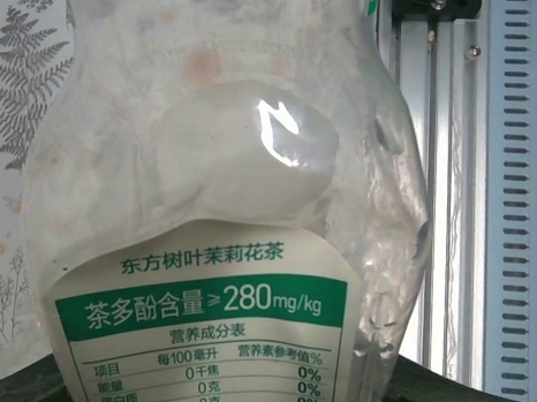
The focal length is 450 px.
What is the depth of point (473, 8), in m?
0.37
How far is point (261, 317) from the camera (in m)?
0.06
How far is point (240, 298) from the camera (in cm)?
6.3
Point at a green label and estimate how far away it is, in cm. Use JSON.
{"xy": [304, 298], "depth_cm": 6.3}
